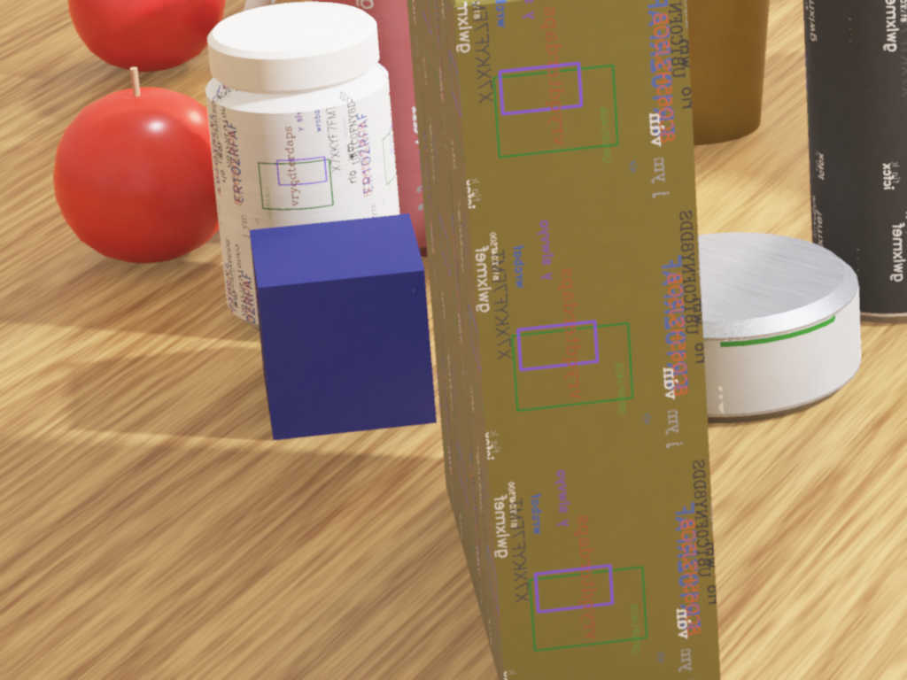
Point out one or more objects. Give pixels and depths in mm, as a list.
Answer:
- jar [295,127]: 1234 mm

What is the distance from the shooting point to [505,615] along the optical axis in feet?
3.284

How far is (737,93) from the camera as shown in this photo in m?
1.414

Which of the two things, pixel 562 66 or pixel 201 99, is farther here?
pixel 201 99

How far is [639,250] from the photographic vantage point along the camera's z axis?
3.169 ft

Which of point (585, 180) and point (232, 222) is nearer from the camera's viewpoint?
point (585, 180)

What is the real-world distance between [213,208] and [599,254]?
38.2 cm

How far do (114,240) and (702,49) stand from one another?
24.0 cm

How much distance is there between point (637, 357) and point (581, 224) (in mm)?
41

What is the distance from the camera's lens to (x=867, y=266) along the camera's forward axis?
4.048 feet

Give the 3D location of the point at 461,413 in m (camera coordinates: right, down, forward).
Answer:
(0.002, 0.021, 1.056)

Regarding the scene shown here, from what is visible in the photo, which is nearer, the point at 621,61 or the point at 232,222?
the point at 621,61

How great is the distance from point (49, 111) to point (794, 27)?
1.017 feet

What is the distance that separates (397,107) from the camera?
1305mm

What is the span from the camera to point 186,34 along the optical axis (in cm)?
152.7

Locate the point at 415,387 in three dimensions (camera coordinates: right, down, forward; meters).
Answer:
(-0.012, 0.015, 1.189)

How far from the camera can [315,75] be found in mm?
1231

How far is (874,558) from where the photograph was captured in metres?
1.081
